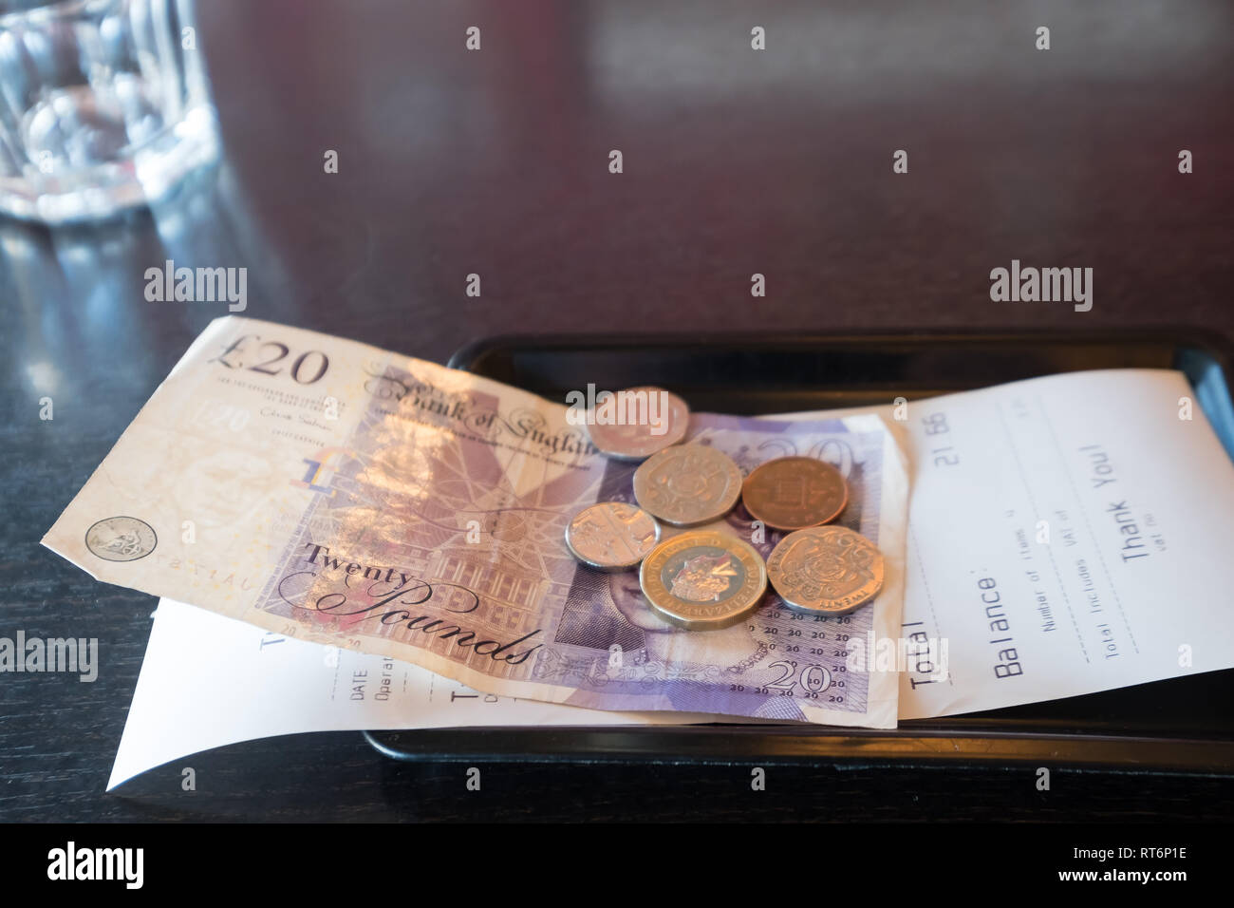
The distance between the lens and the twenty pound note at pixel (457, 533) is 32.1 centimeters.
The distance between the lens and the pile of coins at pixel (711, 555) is 31.6 centimeters.
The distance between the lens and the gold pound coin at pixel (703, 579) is 31.0 centimeters.
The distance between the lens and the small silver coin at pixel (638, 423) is 34.7 centimeters.
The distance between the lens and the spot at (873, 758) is 28.0 centimeters.
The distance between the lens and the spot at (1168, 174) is 43.0 centimeters.
